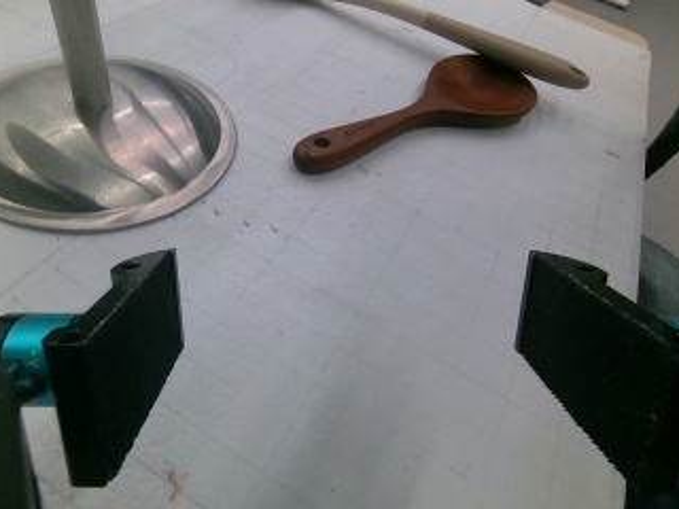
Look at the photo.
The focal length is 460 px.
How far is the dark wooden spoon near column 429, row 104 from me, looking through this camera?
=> 0.303 metres
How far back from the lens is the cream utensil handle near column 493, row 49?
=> 0.347 metres
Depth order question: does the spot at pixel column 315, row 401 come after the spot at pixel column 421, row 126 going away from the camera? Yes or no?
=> No
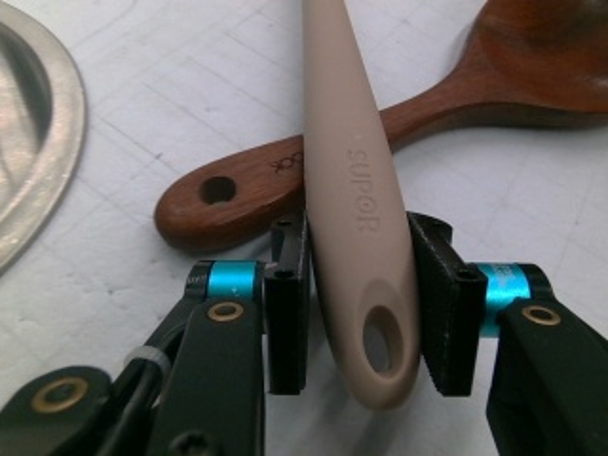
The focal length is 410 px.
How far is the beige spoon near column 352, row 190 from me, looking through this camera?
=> 0.081 metres
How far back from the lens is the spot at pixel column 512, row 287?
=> 0.072 metres
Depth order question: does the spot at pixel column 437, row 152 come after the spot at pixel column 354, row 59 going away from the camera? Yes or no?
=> Yes
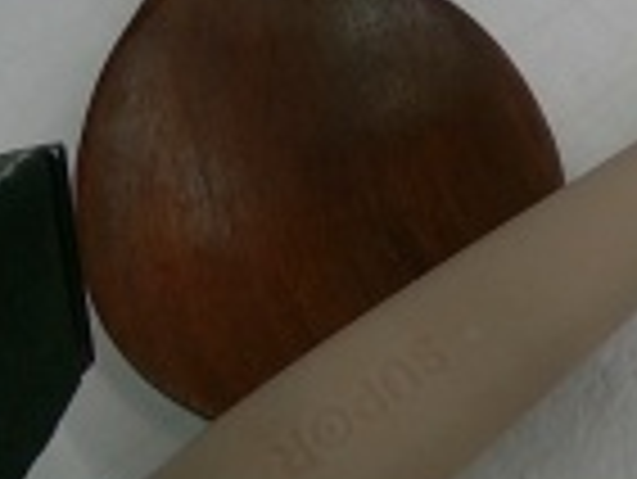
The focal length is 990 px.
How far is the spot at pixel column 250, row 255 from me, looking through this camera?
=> 0.146 metres
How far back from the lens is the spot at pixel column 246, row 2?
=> 0.170 metres
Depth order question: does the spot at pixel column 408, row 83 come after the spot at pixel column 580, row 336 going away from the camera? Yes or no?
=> Yes
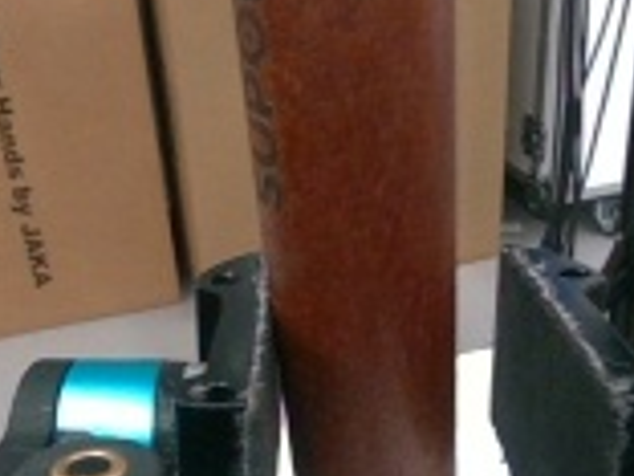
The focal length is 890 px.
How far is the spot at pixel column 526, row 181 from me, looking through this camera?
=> 2.294 metres
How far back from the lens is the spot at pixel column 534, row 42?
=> 2.156 metres
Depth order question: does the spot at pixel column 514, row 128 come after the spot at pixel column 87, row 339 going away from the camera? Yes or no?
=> Yes
